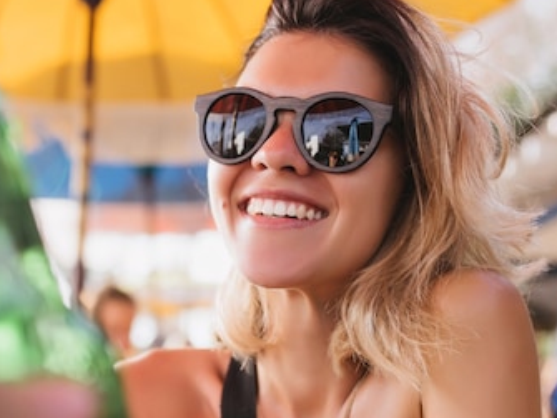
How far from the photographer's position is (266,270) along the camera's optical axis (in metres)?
1.32

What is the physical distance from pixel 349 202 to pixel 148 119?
2888 mm

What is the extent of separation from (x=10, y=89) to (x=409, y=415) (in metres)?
2.65

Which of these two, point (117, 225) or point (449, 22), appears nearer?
point (449, 22)

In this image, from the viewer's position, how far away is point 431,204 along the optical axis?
150 centimetres

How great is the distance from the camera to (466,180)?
1539 mm

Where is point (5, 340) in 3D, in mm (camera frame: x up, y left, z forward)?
(-54, 111, 444)

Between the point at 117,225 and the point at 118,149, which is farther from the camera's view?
the point at 117,225

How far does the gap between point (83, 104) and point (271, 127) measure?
1.95 metres

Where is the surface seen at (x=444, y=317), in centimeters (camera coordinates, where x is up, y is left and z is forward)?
(-14, -21, 140)

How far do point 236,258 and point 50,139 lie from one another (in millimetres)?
2463

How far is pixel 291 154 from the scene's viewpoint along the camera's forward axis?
1381 millimetres

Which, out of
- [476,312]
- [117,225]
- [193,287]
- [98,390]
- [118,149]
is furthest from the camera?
[193,287]

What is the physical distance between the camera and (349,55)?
1.48 metres

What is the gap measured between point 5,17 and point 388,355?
231cm

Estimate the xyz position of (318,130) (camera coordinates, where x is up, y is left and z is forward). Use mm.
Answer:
(97, -49, 1372)

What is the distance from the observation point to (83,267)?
353cm

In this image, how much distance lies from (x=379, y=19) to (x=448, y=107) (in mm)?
152

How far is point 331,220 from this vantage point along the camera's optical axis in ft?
4.51

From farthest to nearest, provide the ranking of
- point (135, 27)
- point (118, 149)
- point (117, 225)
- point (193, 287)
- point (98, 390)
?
point (193, 287) > point (117, 225) > point (118, 149) > point (135, 27) > point (98, 390)

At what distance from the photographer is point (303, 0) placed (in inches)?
60.6

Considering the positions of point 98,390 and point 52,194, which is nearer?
point 98,390

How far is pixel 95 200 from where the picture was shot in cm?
592
